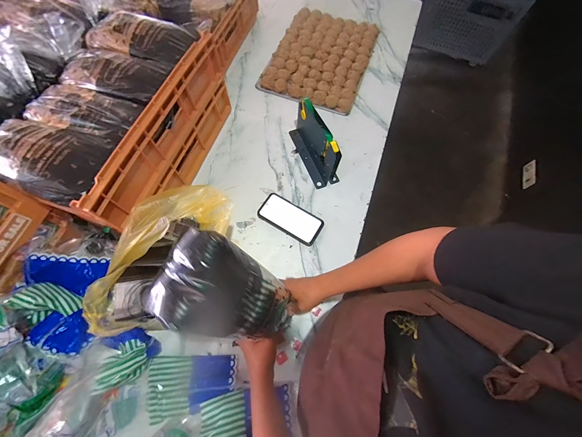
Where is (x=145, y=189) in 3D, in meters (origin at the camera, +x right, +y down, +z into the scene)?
(-0.312, -0.062, 0.525)

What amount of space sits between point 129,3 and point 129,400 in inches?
43.88

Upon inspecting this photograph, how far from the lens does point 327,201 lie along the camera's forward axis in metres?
0.68

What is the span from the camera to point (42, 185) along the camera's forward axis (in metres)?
0.41

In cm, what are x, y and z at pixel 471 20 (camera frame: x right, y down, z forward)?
(109.5, -119.6, 148.2)

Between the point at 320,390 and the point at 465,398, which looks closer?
the point at 465,398

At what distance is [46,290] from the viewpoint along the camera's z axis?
48.2cm

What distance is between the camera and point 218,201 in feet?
1.55

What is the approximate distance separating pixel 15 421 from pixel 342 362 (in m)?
0.62

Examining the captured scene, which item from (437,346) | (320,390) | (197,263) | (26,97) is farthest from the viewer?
(26,97)

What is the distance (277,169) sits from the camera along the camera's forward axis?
2.332ft

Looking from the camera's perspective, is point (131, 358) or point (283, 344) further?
point (283, 344)

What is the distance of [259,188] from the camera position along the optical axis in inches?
26.89

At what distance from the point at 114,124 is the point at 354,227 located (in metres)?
0.58

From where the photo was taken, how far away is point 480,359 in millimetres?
187

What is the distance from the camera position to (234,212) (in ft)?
2.18

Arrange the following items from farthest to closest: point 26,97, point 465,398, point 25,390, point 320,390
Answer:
point 26,97 → point 25,390 → point 320,390 → point 465,398

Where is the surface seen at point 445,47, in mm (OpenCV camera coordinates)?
(1103, -1217, 1744)

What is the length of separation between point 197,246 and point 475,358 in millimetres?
316

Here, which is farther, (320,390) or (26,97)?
(26,97)

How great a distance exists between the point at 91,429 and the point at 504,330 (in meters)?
0.71

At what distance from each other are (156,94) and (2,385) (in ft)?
1.94

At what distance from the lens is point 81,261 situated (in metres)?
0.52
